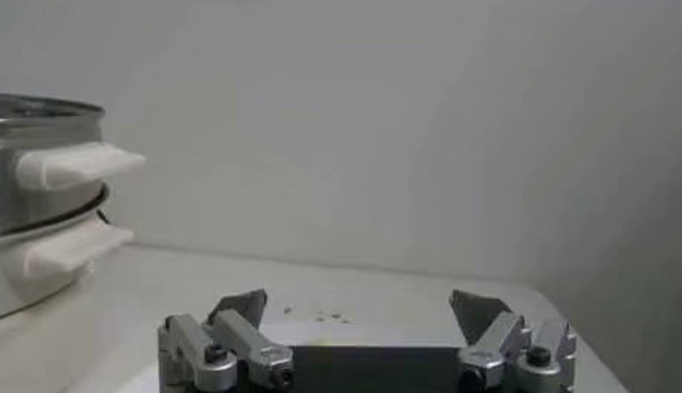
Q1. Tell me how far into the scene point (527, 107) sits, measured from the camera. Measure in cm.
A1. About 64.0 cm.

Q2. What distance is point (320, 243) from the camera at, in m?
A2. 0.704 m, roughly.

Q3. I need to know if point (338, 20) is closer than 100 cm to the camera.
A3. yep

